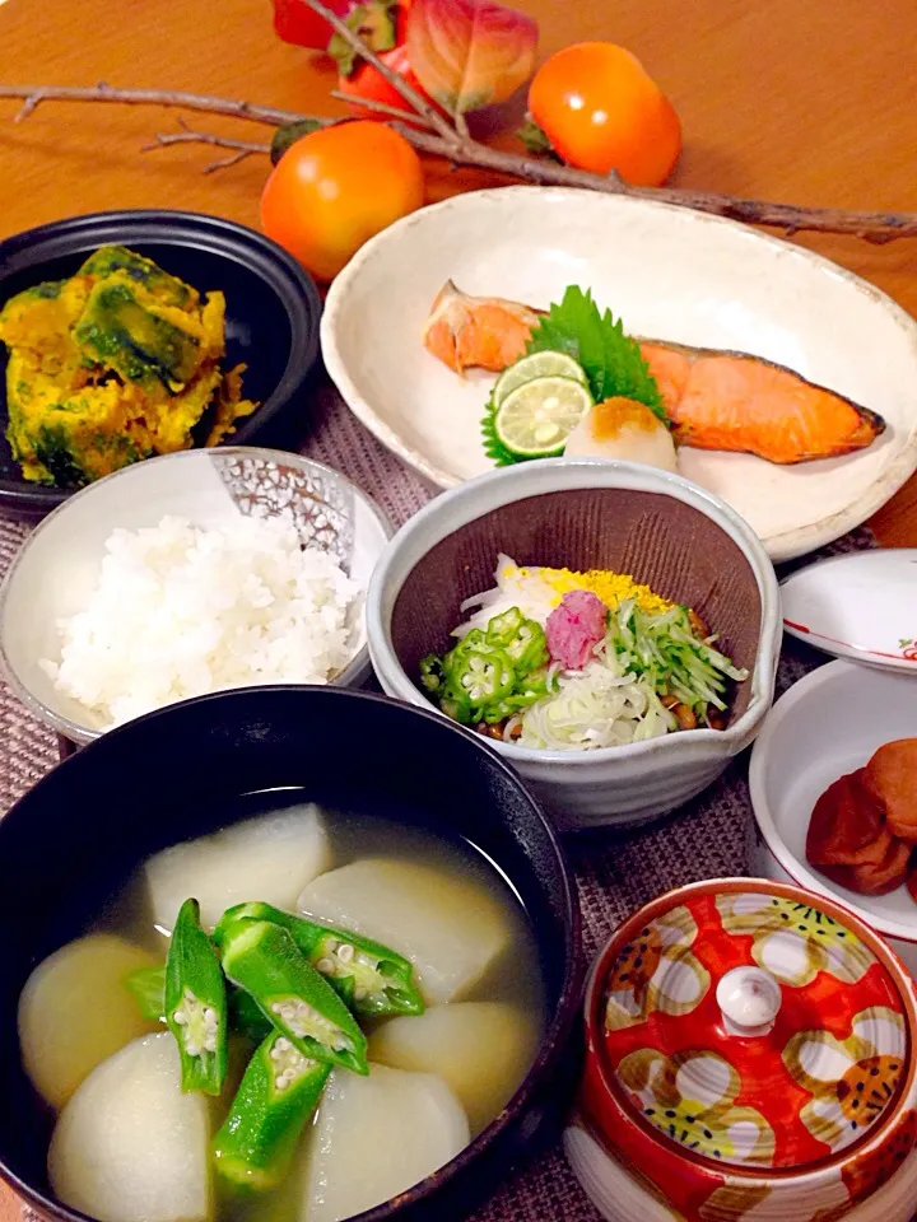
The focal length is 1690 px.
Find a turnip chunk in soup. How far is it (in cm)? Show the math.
Pixel: (415, 919)
Edge pixels: (316, 878), (499, 952)
Span in pixels = √((499 - 316)² + (952 - 878)²) = 197 px
True span ≈ 5.0 cm
Depth = focal length · true span / span in pixels = 1690 · 5.0 / 197 = 42.9 cm
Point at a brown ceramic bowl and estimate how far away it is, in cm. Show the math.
Pixel: (589, 539)
Edge pixels: (409, 523), (768, 699)
Span in pixels = √((768 - 409)² + (699 - 523)²) = 400 px
True span ≈ 11.7 cm
Depth = focal length · true span / span in pixels = 1690 · 11.7 / 400 = 49.4 cm
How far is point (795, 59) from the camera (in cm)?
74.2
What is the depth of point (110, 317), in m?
0.579
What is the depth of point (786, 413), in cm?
57.7
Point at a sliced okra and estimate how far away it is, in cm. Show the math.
Pixel: (344, 962)
Edge pixels: (240, 904), (423, 1006)
Span in pixels = √((423 - 240)² + (1006 - 904)²) = 210 px
True span ≈ 5.1 cm
Depth = focal length · true span / span in pixels = 1690 · 5.1 / 210 = 41.0 cm
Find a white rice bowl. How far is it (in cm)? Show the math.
Pixel: (204, 618)
Edge pixels: (41, 663), (357, 584)
Span in pixels = √((357 - 41)² + (663 - 584)²) = 326 px
True span ≈ 10.2 cm
Depth = focal length · true span / span in pixels = 1690 · 10.2 / 326 = 52.9 cm
